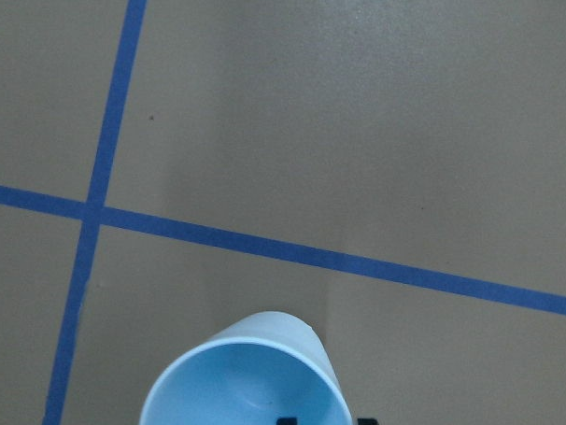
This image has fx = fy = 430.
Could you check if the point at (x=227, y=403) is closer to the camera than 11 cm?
nope
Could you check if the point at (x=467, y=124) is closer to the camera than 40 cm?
yep
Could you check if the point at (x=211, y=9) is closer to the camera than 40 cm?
yep
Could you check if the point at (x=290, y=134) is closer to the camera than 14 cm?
nope
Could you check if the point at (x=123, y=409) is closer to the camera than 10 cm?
nope
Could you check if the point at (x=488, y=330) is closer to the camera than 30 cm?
yep
